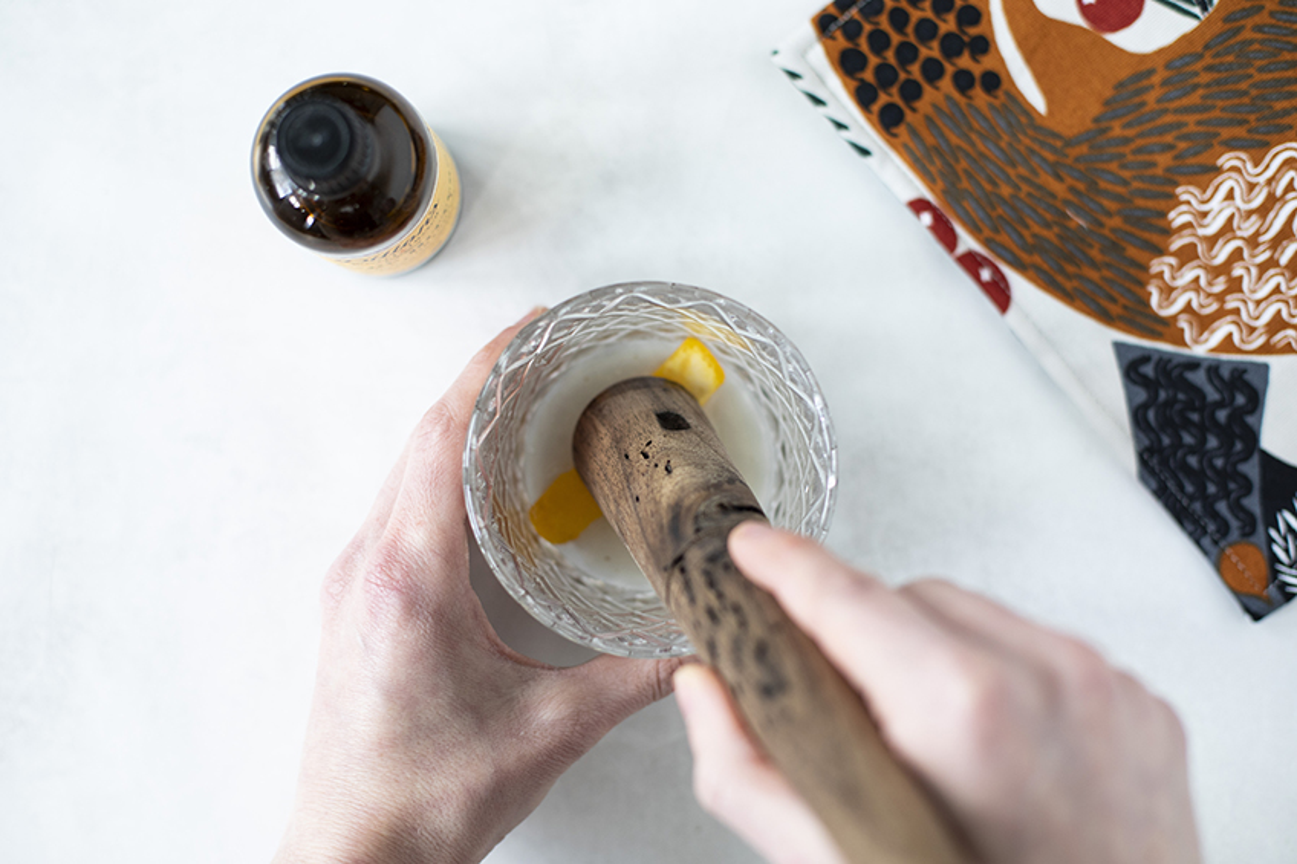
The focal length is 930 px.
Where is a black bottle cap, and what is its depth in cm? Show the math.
Pixel: (325, 146)
Edges: (286, 109), (360, 179)
Size in pixels = √((360 − 286)² + (179 − 109)²) = 102 px
Actual size ≈ 2.2 cm
Depth = focal length × actual size ÷ size in pixels = 930 × 2.2 ÷ 102 = 20.1 cm
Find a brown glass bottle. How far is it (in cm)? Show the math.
Pixel: (355, 175)
Edges: (271, 107), (442, 245)
Size in pixels = √((442 − 271)² + (245 − 107)²) = 220 px
Actual size ≈ 5.2 cm
Depth = focal length × actual size ÷ size in pixels = 930 × 5.2 ÷ 220 = 22.0 cm
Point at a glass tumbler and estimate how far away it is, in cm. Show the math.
Pixel: (586, 347)
Edges: (491, 565), (779, 332)
Size in pixels = √((779 − 491)² + (565 − 332)²) = 370 px
Actual size ≈ 8.4 cm
Depth = focal length × actual size ÷ size in pixels = 930 × 8.4 ÷ 370 = 21.1 cm
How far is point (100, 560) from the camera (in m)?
0.273
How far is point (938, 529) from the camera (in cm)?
26.9
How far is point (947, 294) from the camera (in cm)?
27.0
